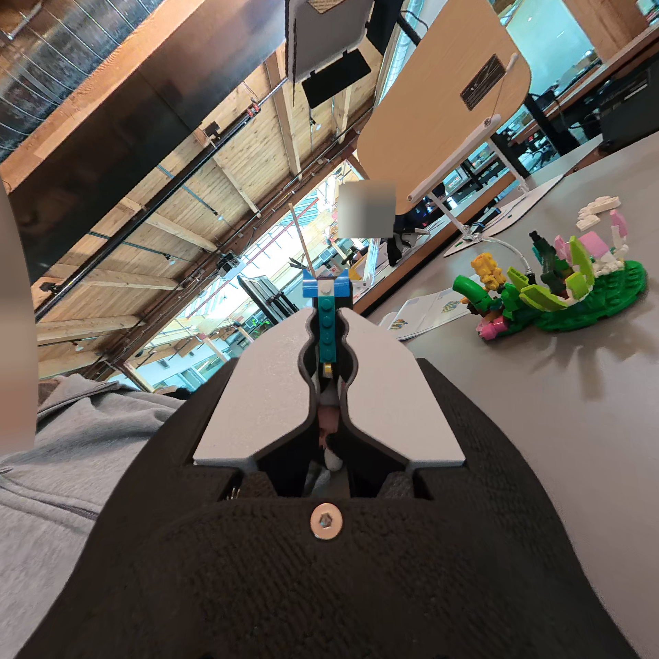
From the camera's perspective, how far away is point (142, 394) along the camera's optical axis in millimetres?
334

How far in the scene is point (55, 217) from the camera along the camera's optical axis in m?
2.130

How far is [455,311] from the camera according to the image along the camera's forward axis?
364mm

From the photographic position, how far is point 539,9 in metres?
3.099

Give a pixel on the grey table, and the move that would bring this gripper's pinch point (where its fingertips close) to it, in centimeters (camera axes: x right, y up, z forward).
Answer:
[534,410], offset (12.0, -5.5, 1.6)

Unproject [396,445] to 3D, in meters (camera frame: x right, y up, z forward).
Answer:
(0.016, -0.028, 0.067)

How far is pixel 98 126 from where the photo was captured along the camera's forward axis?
192.4cm

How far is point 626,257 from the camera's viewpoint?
211 mm

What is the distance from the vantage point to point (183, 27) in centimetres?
182.0

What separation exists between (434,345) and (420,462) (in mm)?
285

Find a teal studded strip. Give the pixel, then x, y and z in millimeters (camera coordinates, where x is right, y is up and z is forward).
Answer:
(327, 330), at (-1, 0, 135)

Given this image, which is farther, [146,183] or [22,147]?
[146,183]

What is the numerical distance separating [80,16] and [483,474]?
2.430 metres

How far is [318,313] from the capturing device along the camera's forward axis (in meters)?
0.135

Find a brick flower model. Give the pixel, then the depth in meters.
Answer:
(556,289), 0.190 meters

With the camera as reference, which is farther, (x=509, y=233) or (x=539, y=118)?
(x=539, y=118)

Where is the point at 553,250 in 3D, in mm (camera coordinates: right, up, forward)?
(161, 57, 198)

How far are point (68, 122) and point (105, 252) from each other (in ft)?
6.018

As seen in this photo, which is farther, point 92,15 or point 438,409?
point 92,15

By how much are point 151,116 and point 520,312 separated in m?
2.787
